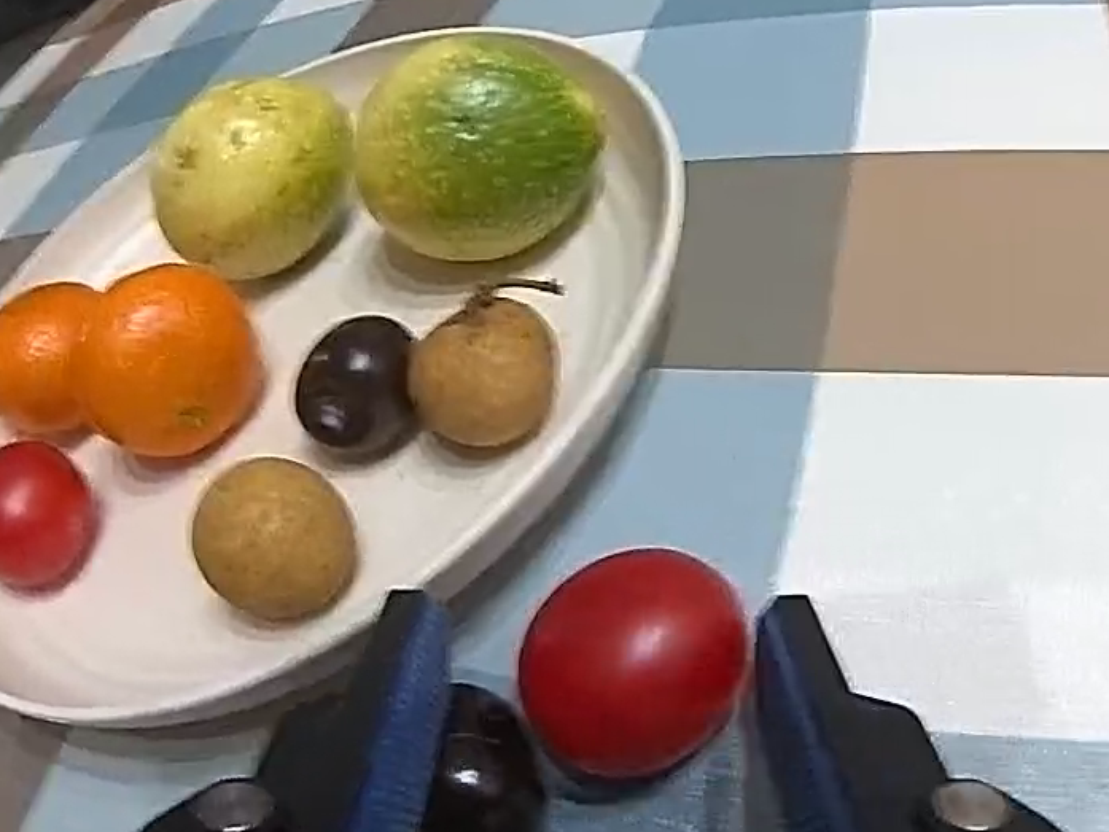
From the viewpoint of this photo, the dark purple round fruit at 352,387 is 17.3 cm away.
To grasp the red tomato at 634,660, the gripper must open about 3.2 cm.
